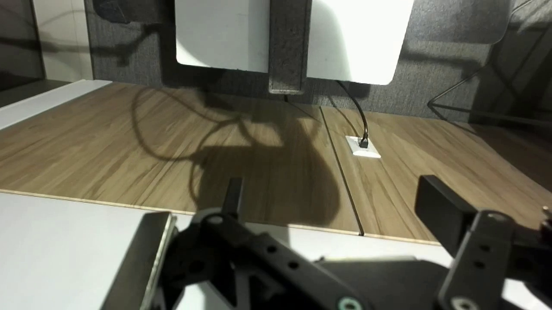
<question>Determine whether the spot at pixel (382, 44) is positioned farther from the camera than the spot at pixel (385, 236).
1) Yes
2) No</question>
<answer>2</answer>
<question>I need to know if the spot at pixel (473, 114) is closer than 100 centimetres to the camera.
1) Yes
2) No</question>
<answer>2</answer>
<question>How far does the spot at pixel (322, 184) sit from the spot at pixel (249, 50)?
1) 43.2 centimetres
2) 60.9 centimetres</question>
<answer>1</answer>
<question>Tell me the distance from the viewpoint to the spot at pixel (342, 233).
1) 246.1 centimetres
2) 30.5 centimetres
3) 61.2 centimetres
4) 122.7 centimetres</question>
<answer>3</answer>
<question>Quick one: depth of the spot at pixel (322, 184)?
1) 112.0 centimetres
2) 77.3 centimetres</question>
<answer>2</answer>
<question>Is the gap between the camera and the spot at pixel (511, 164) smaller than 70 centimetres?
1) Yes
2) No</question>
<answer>2</answer>
